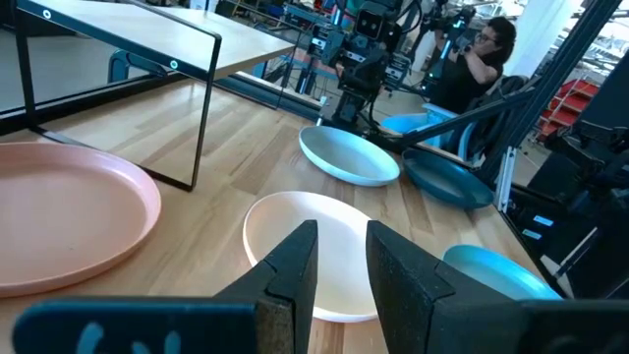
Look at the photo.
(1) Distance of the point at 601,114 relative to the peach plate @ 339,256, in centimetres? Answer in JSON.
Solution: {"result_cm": 183}
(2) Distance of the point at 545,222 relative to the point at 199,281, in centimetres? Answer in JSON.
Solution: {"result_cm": 82}
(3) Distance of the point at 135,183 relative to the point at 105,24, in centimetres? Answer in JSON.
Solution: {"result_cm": 16}
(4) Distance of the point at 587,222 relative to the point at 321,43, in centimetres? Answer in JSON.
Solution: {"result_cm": 74}
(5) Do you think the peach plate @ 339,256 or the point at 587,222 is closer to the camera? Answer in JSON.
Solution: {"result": "peach plate @ 339,256"}
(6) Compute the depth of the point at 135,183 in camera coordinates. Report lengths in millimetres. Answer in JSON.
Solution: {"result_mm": 345}
